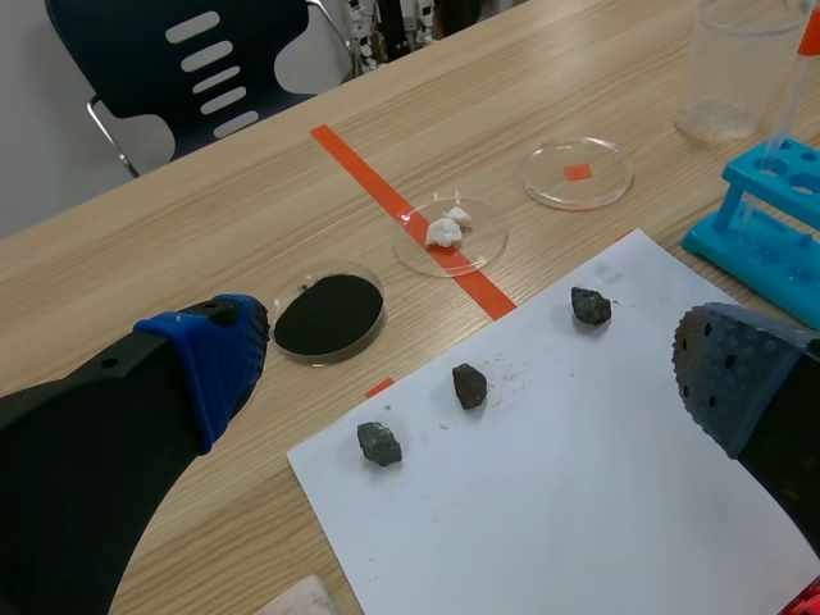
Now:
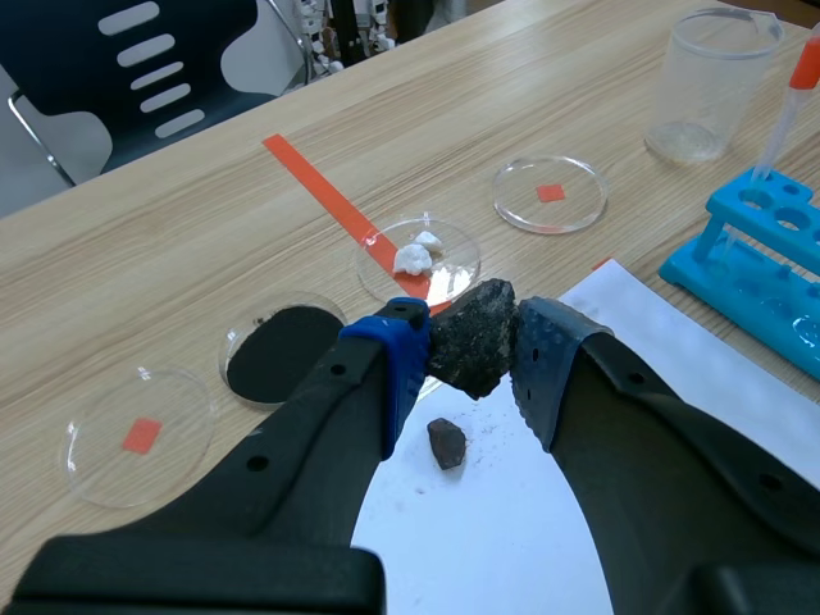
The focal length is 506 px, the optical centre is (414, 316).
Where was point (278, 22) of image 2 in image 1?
[328, 27]
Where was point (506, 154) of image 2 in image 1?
[538, 137]
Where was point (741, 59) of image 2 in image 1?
[767, 35]
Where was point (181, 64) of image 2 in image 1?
[238, 68]
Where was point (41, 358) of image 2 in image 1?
[116, 318]
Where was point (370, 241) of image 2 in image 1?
[406, 217]
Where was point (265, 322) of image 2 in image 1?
[309, 288]
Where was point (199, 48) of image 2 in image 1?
[254, 53]
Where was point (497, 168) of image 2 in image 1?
[528, 150]
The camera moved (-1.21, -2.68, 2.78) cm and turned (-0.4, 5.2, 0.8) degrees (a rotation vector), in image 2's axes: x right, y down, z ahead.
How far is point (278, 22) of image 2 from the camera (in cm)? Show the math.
Same point in image 1: (328, 27)
Lens distortion: small
With the camera's turn undone = (328, 27) rotated by (0.4, -5.2, -0.8) degrees = (275, 18)
Parallax in y = 18 - 22 = -4 px, too small to triangulate
Estimated depth: about 166.3 cm
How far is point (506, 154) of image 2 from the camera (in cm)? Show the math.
Same point in image 1: (538, 137)
Lens distortion: small
With the camera's turn undone = (538, 137) rotated by (0.4, -5.2, -0.8) degrees = (488, 135)
Parallax in y = 135 - 154 = -19 px
Pixels from centre = 135 - 316 = -181 px
Depth = (focal length * move down - pixels from centre * move ahead) / parallax = (506 * (-2.68) - (-181) * 2.78) / (-19) = (-1356.08 - (-503.18)) / (-19) = -852.9 / (-19) = 44.9 cm
